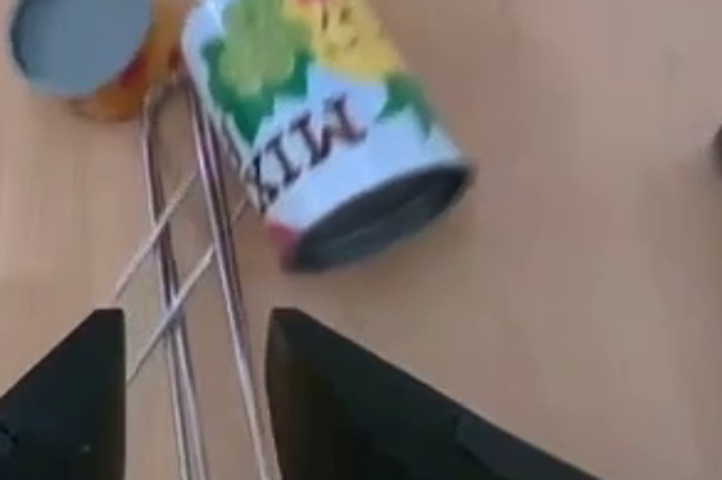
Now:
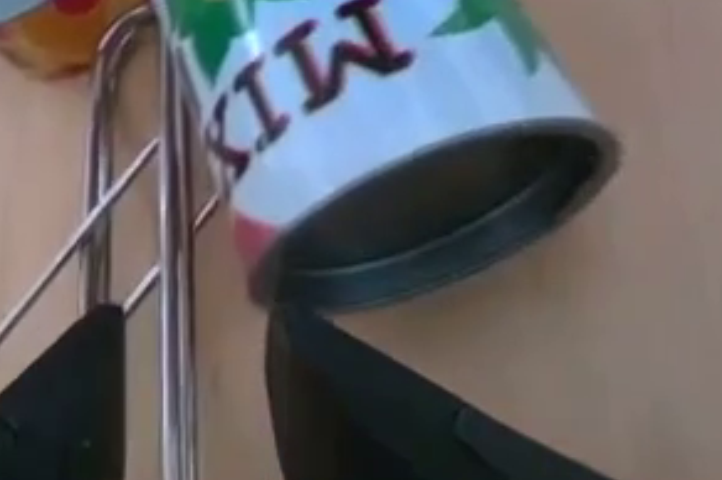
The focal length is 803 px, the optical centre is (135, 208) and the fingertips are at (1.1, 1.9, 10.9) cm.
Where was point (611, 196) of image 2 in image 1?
[475, 192]
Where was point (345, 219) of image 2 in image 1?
[333, 222]
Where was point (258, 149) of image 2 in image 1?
[283, 186]
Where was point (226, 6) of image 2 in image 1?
[254, 99]
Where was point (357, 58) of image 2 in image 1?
[337, 134]
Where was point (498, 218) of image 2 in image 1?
[413, 207]
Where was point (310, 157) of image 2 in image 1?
[314, 190]
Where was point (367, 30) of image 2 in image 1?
[341, 118]
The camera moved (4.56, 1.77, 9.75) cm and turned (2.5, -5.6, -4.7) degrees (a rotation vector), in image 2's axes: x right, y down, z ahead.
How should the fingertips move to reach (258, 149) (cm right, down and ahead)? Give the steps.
In image 1: (283, 186)
Lens distortion: small
Corrected for the turn = (283, 186) rotated by (-2.5, 5.6, 4.7) degrees = (366, 237)
Disparity in x = 366 - 258 = 108 px
Pixels from centre = 366 - 135 = 231 px
Depth = (focal length * move right - pixels from centre * move ahead) / disparity = (803 * 4.56 - 231 * 9.75) / 108 = (3661.68 - 2252.25) / 108 = 1409.43 / 108 = 13.1 cm
Right of the camera = (x - centre x) * depth / focal length = (258 - 135) * 13.1 / 803 = 2.0 cm
Down from the camera = (y - centre y) * depth / focal length = (149 - 208) * 13.1 / 803 = -1.0 cm
From the fingertips = (right, down, depth) - fingertips = (2.0, -1.0, 13.1) - (1.1, 1.9, 10.9) = (0.9, -2.9, 2.2) cm
Between the fingers? no
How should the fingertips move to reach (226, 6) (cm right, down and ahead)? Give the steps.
In image 1: (254, 99)
Lens distortion: small
Corrected for the turn = (254, 99) rotated by (-2.5, 5.6, 4.7) degrees = (342, 146)
Disparity in y = 146 - 6 = 140 px
Pixels from centre = 146 - 208 = -62 px
Depth = (focal length * move down - pixels from centre * move ahead) / disparity = (803 * 1.77 - (-62) * 9.75) / 140 = (1421.31 - (-604.5)) / 140 = 2025.81 / 140 = 14.5 cm
Right of the camera = (x - centre x) * depth / focal length = (226 - 135) * 14.5 / 803 = 1.6 cm
Down from the camera = (y - centre y) * depth / focal length = (6 - 208) * 14.5 / 803 = -3.6 cm
From the fingertips = (right, down, depth) - fingertips = (1.6, -3.6, 14.5) - (1.1, 1.9, 10.9) = (0.5, -5.5, 3.6) cm
Between the fingers? no
